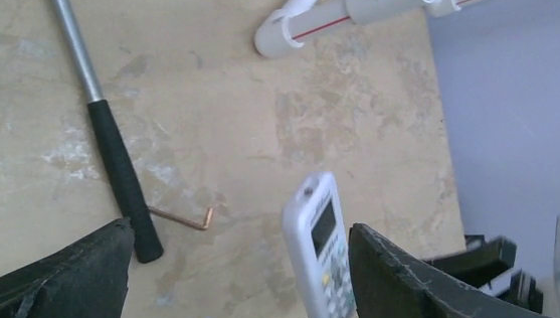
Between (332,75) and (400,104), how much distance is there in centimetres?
15.7

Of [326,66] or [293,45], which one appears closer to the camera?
[293,45]

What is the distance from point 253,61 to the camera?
43.9 centimetres

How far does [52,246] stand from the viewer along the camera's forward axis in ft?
0.951

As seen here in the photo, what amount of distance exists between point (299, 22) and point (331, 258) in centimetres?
22.6

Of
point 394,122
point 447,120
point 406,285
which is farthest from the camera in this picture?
point 447,120

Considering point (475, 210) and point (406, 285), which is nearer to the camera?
point (406, 285)

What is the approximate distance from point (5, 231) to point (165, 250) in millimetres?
118

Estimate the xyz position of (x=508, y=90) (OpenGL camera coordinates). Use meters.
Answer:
(0.368, 0.112, -0.708)

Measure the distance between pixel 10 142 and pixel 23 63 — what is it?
2.17 inches

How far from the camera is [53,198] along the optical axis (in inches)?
11.56

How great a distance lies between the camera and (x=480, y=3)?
0.714 metres

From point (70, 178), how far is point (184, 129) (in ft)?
0.346

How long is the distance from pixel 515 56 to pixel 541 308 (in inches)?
22.38

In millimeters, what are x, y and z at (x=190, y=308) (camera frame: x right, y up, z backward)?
(-76, -126, -361)

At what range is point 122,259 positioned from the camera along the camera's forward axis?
0.429 feet

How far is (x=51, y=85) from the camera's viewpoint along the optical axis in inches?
11.81

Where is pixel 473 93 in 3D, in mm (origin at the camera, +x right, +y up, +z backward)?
(328, 112, -745)

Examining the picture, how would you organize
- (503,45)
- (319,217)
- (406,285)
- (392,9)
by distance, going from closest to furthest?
(406,285) < (319,217) < (392,9) < (503,45)

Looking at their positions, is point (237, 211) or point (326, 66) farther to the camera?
point (326, 66)

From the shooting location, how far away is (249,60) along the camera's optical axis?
435mm

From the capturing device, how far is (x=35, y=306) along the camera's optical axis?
80 mm

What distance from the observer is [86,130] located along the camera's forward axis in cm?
31.4
